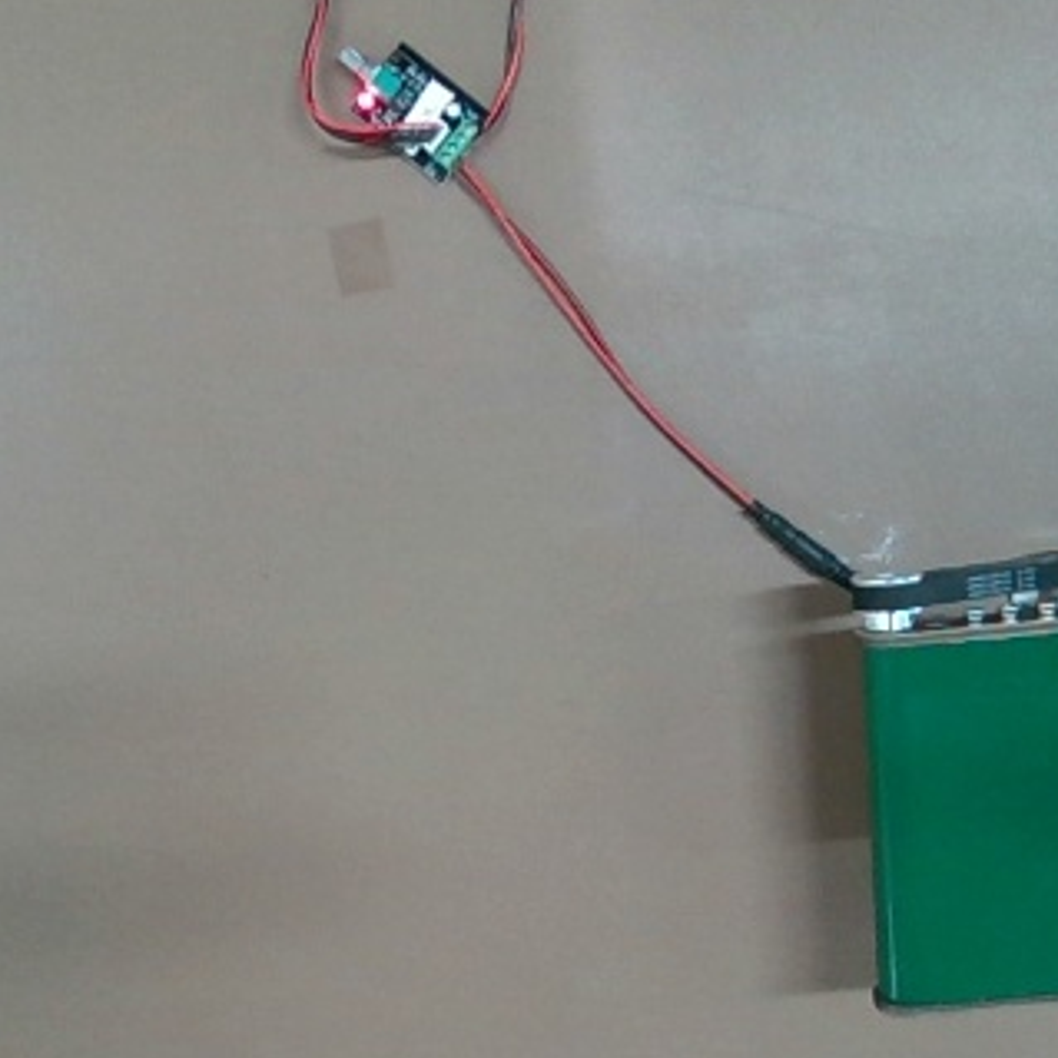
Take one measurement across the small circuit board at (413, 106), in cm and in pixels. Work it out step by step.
True size ≈ 6.5 cm
Endpoints: (343, 51), (465, 148)
Size in pixels = √((465 − 343)² + (148 − 51)²) = 156 px
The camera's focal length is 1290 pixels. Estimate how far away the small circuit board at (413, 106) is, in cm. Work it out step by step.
Depth = focal length × true size / size in pixels = 1290 × 6.5 / 156 = 53.8 cm
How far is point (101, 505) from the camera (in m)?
0.57
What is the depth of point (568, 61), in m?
0.54
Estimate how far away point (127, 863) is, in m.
0.59
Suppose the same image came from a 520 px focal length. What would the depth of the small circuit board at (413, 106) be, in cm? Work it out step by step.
Depth = focal length × true size / size in pixels = 520 × 6.5 / 156 = 21.7 cm
